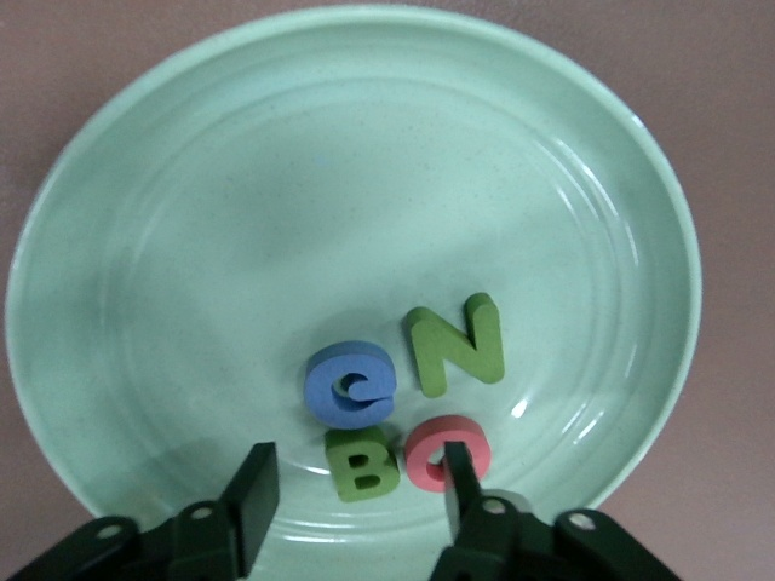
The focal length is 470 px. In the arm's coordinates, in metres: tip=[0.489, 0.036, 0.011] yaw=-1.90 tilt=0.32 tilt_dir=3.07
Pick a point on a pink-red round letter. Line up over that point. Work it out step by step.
Pink-red round letter: pixel (419, 459)
Where the gripper would land: (358, 453)
Error right in the image ≈ 0.023 m
Error up in the image ≈ -0.007 m
Image right, in the arm's axes = (cos(yaw), sin(yaw)) = (cos(-1.90), sin(-1.90)) = (-0.323, -0.946)
Image up, in the arm's axes = (-sin(yaw), cos(yaw)) = (0.946, -0.323)
Move = error right · image right + error up · image up = 0.023 · (-0.323, -0.946) + (-0.007) · (0.946, -0.323) = (-0.014, -0.019) m
Target = tip + move = (0.489, 0.036) + (-0.014, -0.019) = (0.475, 0.017) m
Length of the move = √((-0.014)² + (-0.019)²) = 0.024 m
Lined up before the move (within 0.02 m)? 0.024 ≥ 0.02, so no
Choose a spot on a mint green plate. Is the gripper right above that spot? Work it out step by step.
Mint green plate: pixel (147, 159)
Where the gripper would land: (358, 453)
Error right in the image ≈ -0.049 m
Error up in the image ≈ 0.105 m
Image right, in the arm's axes = (cos(yaw), sin(yaw)) = (cos(-1.90), sin(-1.90)) = (-0.323, -0.946)
Image up, in the arm's axes = (-sin(yaw), cos(yaw)) = (0.946, -0.323)
Move = error right · image right + error up · image up = -0.049 · (-0.323, -0.946) + 0.105 · (0.946, -0.323) = (0.115, 0.012) m
Target = tip + move = (0.489, 0.036) + (0.115, 0.012) = (0.604, 0.048) m
Length of the move = √(0.115² + 0.012²) = 0.116 m
Lined up (within 0.02 m)? 0.116 ≥ 0.02, so no
